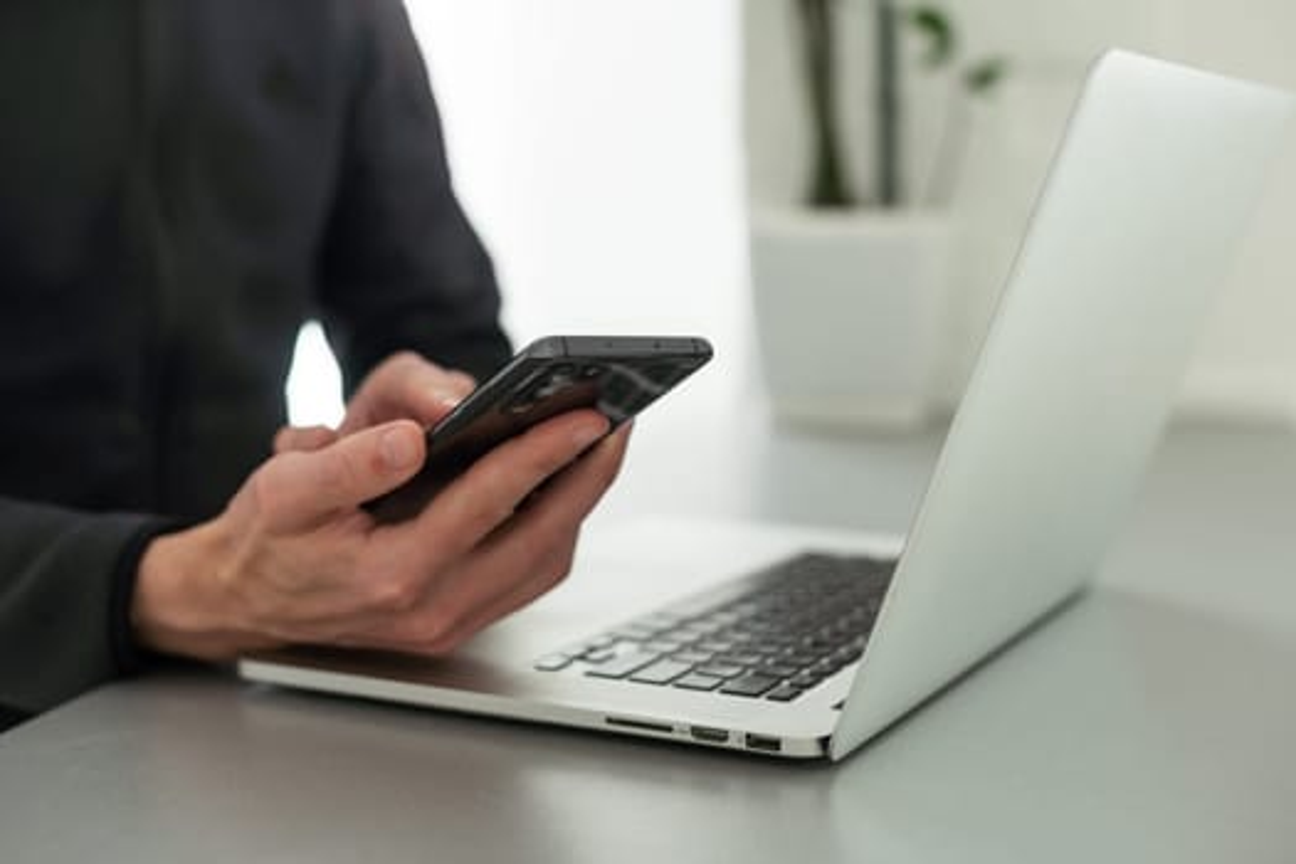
- measured depth of the keyboard key at (x=623, y=665) (metres): 1.04
- Euclidean distance the white plant pot at (x=850, y=314) to the black smartphone at (x=544, y=398) (metres): 0.98
- the black smartphone compared to the white plant pot, nearer: black smartphone
- measured distance the laptop keyboard at (x=746, y=633) to the keyboard key at (x=623, y=665) (metres): 0.08
- farthest of the spot at pixel (x=1117, y=729) and the spot at pixel (x=1287, y=250): spot at pixel (x=1287, y=250)
- viewer distance to the laptop keyboard (metres): 1.10
- lens-to-spot at pixel (x=151, y=319) distance (metres): 1.43
